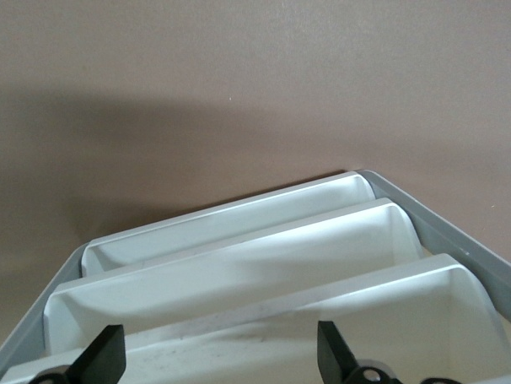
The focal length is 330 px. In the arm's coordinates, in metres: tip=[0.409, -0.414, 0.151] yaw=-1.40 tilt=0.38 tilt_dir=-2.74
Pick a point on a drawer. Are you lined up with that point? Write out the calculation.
Drawer: at (250, 330)
Where the gripper would land: (223, 324)
Error right in the image ≈ 0.013 m
Error up in the image ≈ -0.002 m
Image right, in the arm's axes = (cos(yaw), sin(yaw)) = (cos(-1.40), sin(-1.40)) = (0.170, -0.985)
Image up, in the arm's axes = (-sin(yaw), cos(yaw)) = (0.985, 0.170)
Move = error right × image right + error up × image up = 0.013 × (0.170, -0.985) + (-0.002) × (0.985, 0.170) = (0.000, -0.013) m
Goal = tip + move = (0.409, -0.414) + (0.000, -0.013) = (0.409, -0.427) m
Length of the move = √(0.000² + (-0.013)²) = 0.013 m
Lined up (within 0.02 m)? 0.013 < 0.02, so yes
